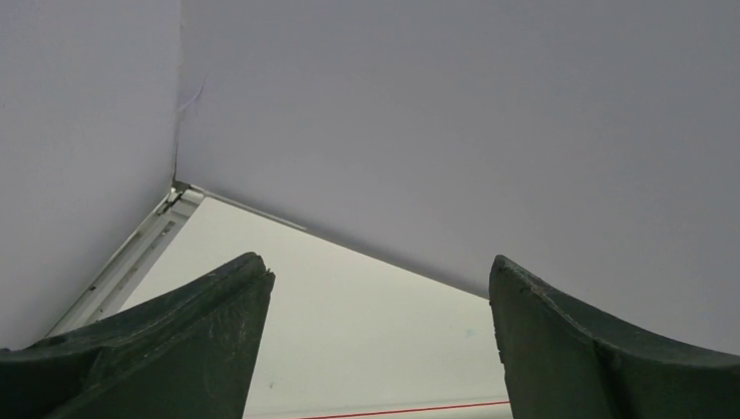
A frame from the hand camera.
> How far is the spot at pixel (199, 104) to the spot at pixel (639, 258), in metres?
0.663 m
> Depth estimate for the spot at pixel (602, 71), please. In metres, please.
0.464 m
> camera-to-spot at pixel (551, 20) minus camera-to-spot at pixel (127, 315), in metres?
0.349 m
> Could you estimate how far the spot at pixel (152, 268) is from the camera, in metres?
0.570 m
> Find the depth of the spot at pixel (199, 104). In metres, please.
0.607 m
